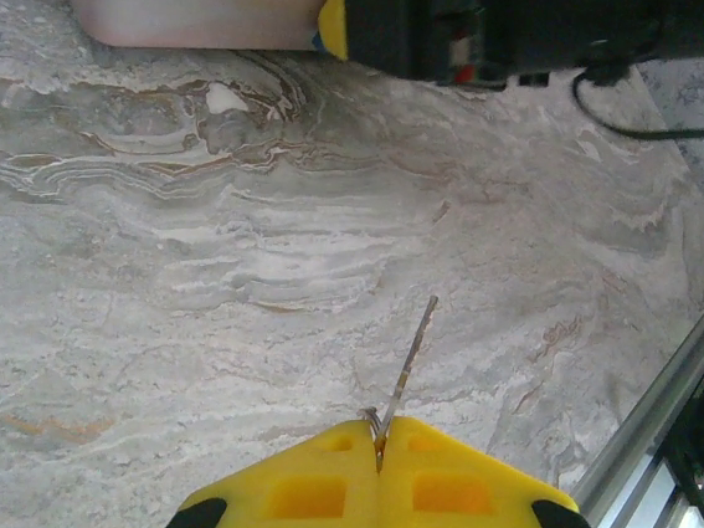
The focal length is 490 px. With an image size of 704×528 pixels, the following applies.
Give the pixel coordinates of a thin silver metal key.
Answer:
(409, 359)

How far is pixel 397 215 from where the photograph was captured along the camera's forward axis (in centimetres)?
29.5

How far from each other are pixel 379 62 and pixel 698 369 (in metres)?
0.427

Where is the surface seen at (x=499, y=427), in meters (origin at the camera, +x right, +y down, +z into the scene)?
(0.088, 0.097, 0.284)

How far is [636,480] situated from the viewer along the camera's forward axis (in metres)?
0.341

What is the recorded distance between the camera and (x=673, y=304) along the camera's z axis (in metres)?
0.455

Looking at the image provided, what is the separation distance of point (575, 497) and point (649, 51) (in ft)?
0.862

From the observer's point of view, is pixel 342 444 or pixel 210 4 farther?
pixel 210 4

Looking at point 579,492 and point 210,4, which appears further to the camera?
point 579,492

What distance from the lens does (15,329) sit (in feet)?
0.579

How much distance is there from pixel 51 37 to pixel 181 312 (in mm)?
134

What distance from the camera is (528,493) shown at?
0.208 feet

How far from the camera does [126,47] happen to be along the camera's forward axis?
23.5cm

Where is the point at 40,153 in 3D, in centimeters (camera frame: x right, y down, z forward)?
(-12.6, -4.5, 20.0)

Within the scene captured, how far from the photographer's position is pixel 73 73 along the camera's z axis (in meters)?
0.217

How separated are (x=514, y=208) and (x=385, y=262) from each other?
14.0cm

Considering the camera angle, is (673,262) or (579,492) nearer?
(579,492)

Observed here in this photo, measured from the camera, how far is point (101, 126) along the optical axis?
8.51 inches
